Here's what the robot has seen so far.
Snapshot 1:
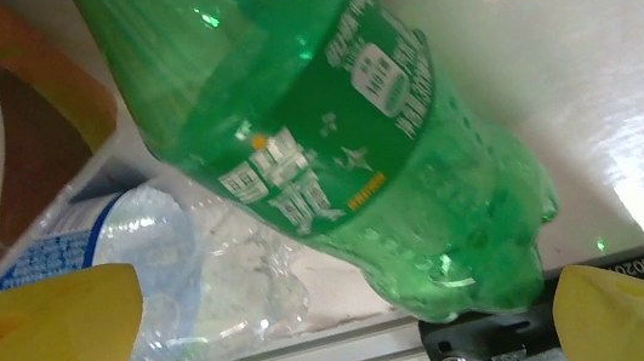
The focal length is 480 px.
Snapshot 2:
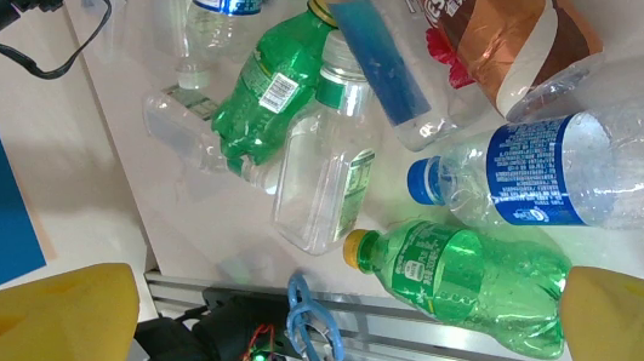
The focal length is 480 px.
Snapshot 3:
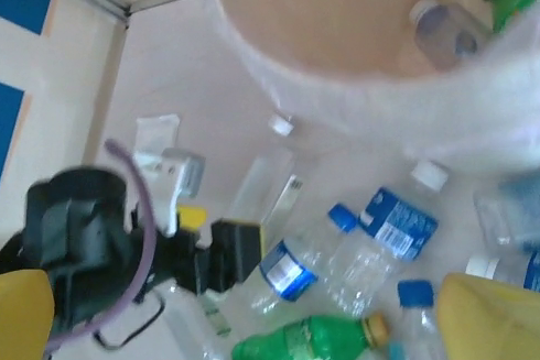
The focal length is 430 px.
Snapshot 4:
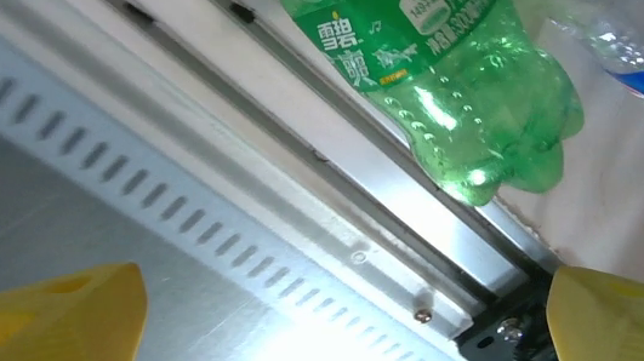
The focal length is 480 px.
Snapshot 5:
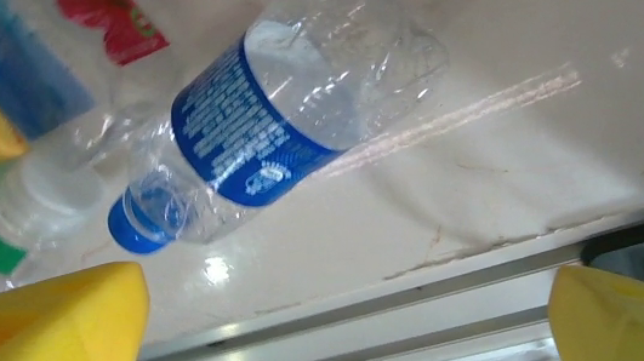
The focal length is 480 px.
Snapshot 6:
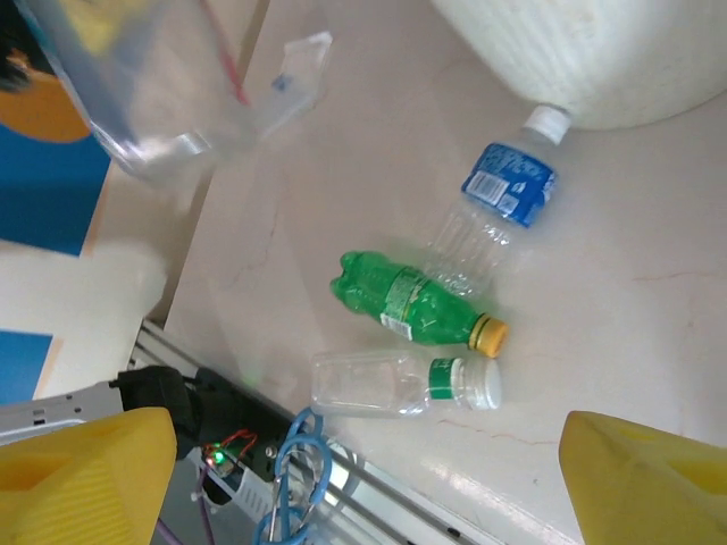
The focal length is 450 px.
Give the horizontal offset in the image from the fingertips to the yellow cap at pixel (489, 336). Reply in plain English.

About 9.3 centimetres right.

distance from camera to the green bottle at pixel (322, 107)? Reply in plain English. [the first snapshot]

I'd estimate 8.9 centimetres.

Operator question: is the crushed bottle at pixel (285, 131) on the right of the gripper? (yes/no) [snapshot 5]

No.

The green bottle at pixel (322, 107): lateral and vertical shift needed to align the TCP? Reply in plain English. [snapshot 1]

Shift 0.5 centimetres left and 3.4 centimetres up.

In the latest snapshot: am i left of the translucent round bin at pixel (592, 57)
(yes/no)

Yes.

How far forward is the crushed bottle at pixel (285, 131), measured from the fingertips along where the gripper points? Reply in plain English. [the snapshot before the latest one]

About 6.3 centimetres along the axis.

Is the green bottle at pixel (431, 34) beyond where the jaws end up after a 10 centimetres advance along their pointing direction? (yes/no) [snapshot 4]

No.

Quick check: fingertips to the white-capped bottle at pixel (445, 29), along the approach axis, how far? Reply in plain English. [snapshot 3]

About 37.6 centimetres.

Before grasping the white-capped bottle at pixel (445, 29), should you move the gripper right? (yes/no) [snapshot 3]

Yes.

